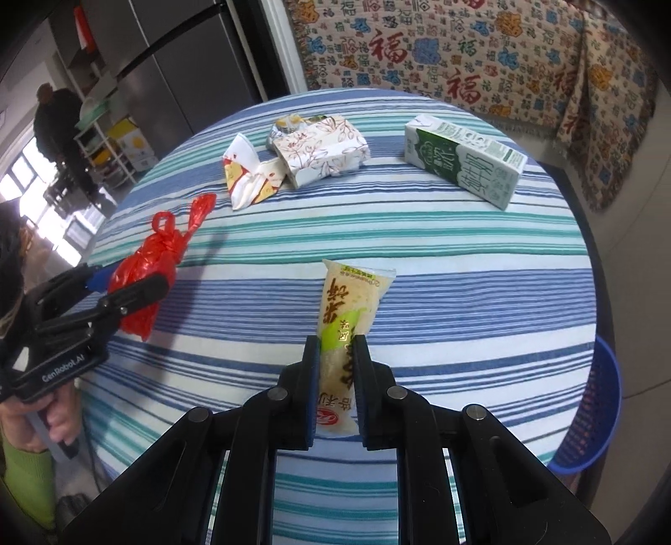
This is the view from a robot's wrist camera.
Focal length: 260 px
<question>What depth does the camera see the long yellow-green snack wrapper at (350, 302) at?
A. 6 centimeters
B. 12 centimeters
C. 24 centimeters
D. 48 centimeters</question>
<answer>B</answer>
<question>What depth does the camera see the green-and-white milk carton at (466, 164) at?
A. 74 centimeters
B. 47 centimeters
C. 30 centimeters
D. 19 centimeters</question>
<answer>D</answer>
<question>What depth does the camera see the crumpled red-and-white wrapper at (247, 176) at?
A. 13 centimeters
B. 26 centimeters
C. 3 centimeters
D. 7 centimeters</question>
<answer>B</answer>
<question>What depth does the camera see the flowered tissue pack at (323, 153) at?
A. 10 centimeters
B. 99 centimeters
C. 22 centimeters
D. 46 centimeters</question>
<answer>C</answer>
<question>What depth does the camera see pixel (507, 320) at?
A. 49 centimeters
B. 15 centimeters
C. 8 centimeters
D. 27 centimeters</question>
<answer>B</answer>
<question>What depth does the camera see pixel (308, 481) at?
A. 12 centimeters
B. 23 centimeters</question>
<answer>A</answer>
